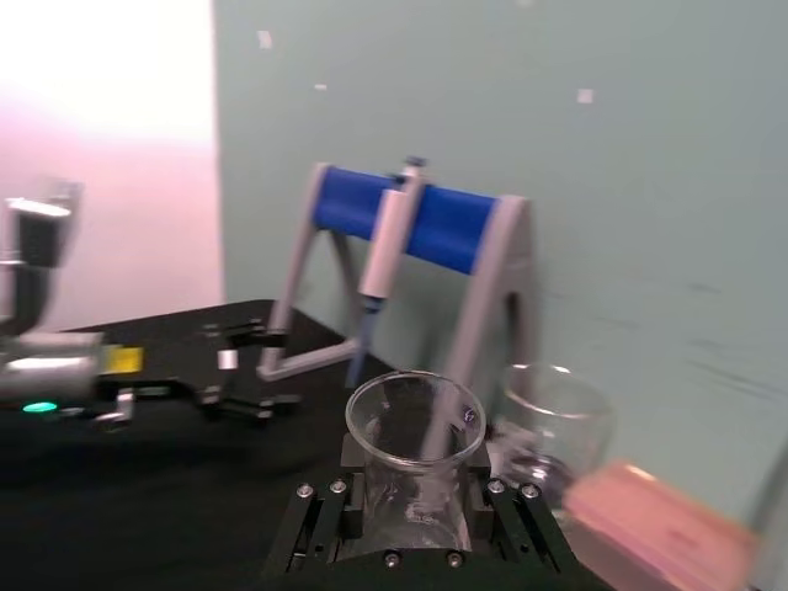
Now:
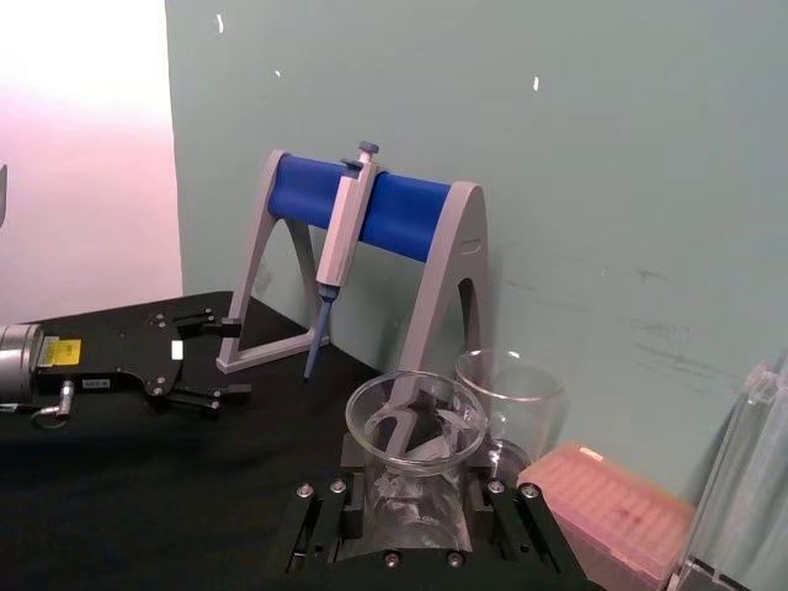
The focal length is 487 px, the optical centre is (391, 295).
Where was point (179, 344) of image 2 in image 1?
[228, 353]
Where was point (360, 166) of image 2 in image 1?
[407, 180]
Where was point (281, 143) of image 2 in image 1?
[323, 155]
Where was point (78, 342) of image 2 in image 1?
[136, 351]
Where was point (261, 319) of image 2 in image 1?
[301, 328]
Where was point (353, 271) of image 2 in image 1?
[398, 283]
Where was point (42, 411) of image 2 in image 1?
[102, 417]
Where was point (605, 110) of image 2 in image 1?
[658, 122]
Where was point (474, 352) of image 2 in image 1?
[519, 366]
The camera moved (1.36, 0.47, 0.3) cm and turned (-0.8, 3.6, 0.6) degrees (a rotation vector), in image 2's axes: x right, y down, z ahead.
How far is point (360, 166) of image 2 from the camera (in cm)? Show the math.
Same point in image 1: (407, 180)
Lens distortion: small
Corrected for the turn = (407, 180) rotated by (0.8, -3.6, -0.6) degrees = (375, 173)
Shift in x = 375 - 360 = 15 px
Pixels from centre = 375 - 391 = -16 px
Depth = (focal length * move right - pixels from centre * move ahead) / shift = (487 * 1.36 - (-16) * 0.3) / 15 = (662.32 - (-4.8)) / 15 = 667.12 / 15 = 44.5 cm
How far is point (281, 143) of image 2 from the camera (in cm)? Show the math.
Same point in image 1: (323, 155)
Lens distortion: small
Corrected for the turn = (323, 155) rotated by (0.8, -3.6, -0.6) degrees = (290, 147)
Shift in x = 290 - 281 = 9 px, too small to triangulate
Depth ≈ 73.3 cm
